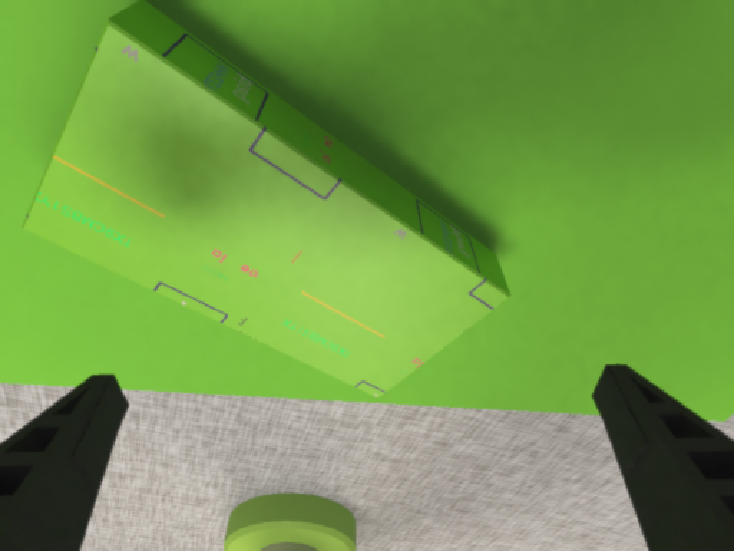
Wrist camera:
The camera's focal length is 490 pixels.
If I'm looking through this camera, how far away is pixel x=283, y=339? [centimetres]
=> 18.8 cm
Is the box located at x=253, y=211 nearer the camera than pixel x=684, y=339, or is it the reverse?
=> the box located at x=253, y=211
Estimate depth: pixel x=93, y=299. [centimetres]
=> 20.8 cm
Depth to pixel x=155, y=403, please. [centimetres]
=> 25.7 cm
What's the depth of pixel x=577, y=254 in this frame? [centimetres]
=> 19.7 cm
